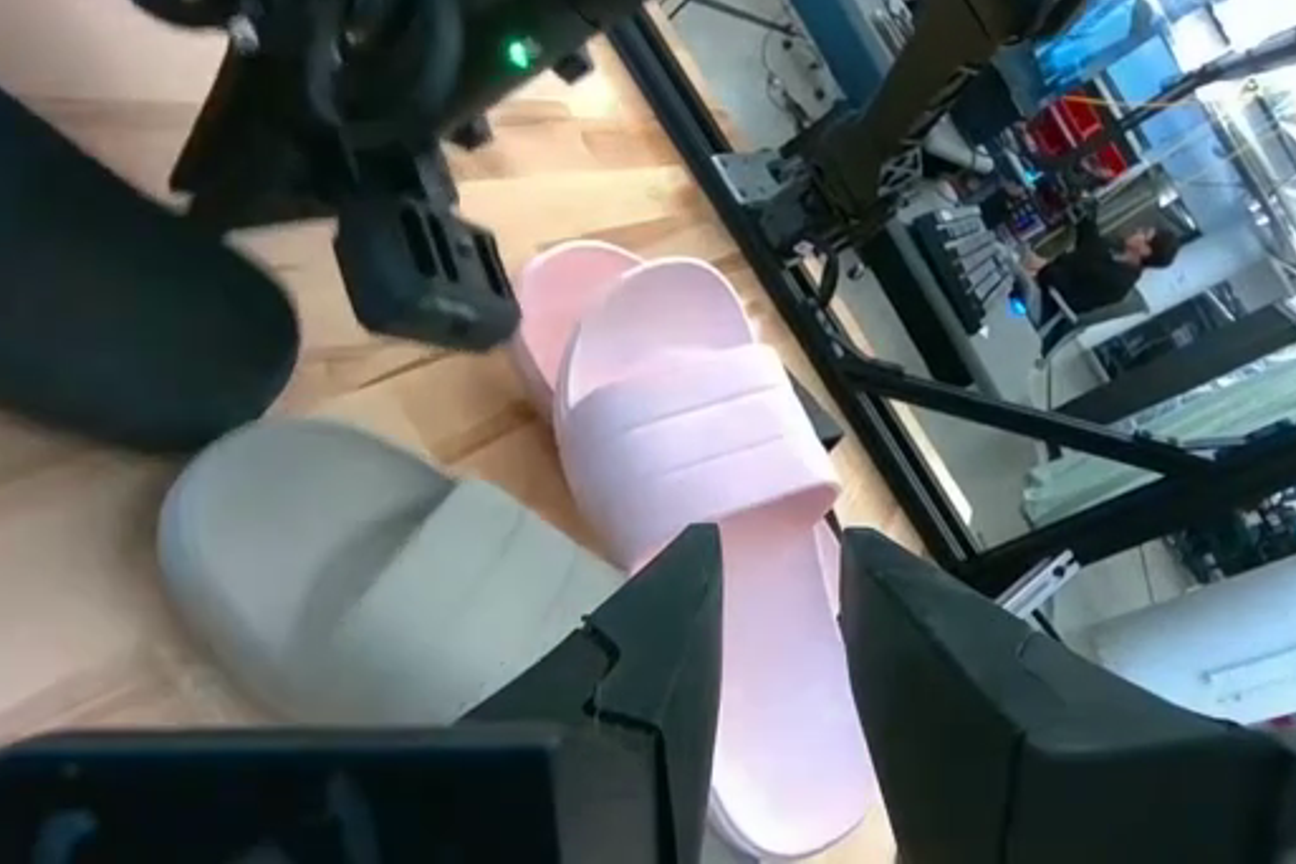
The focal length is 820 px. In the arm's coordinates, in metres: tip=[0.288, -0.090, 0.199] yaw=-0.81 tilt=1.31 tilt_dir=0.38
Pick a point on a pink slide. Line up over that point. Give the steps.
Pink slide: at (688, 445)
Going straight down, the gripper lands at: (38, 841)
Offset right in the image ≈ 0.112 m
Offset up in the image ≈ 0.156 m
Image right, in the arm's axes = (cos(yaw), sin(yaw)) = (cos(-0.81), sin(-0.81)) = (0.689, -0.724)
Image up, in the arm's axes = (-sin(yaw), cos(yaw)) = (0.724, 0.689)
Move = offset right * image right + offset up * image up = 0.112 * (0.689, -0.724) + 0.156 * (0.724, 0.689) = (0.190, 0.026) m
Goal = tip + move = (0.288, -0.090) + (0.190, 0.026) = (0.478, -0.064) m
Length of the move = sqrt(0.190^2 + 0.026^2) = 0.192 m
Lined up to begin with (within 0.02 m)? 0.192 >= 0.02, so no
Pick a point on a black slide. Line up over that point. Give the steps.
Black slide: at (82, 309)
Going straight down, the gripper lands at: (38, 841)
Offset right in the image ≈ -0.065 m (measured parallel to the ground, though from here the point appears right of the landing spot)
Offset up in the image ≈ 0.127 m
Image right, in the arm's axes = (cos(yaw), sin(yaw)) = (cos(-0.81), sin(-0.81)) = (0.689, -0.724)
Image up, in the arm's axes = (-sin(yaw), cos(yaw)) = (0.724, 0.689)
Move = offset right * image right + offset up * image up = -0.065 * (0.689, -0.724) + 0.127 * (0.724, 0.689) = (0.047, 0.135) m
Goal = tip + move = (0.288, -0.090) + (0.047, 0.135) = (0.335, 0.045) m
Length of the move = sqrt(0.047^2 + 0.135^2) = 0.143 m
Lined up to begin with (within 0.02 m)? 0.143 >= 0.02, so no
